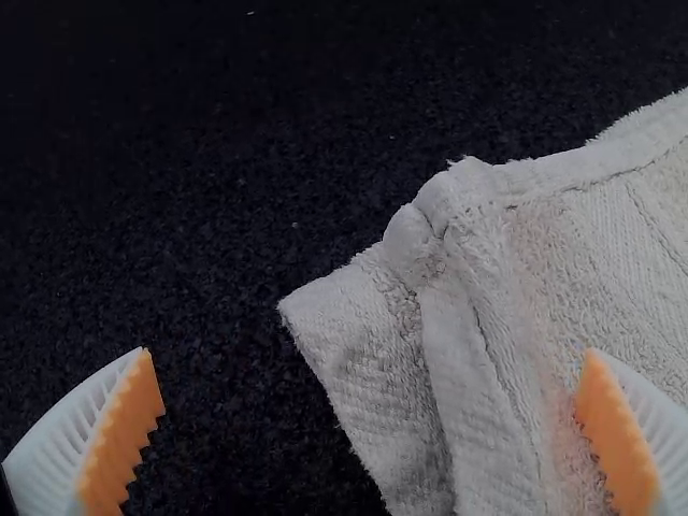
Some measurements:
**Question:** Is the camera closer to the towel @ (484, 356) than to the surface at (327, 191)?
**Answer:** Yes.

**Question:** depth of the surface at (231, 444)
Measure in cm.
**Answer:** 12.9 cm.

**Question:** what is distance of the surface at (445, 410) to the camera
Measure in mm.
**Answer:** 116 mm.

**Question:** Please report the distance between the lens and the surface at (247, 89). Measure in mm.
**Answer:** 182 mm.

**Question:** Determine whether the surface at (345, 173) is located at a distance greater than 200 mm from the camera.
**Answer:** No.

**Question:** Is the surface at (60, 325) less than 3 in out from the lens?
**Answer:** No.

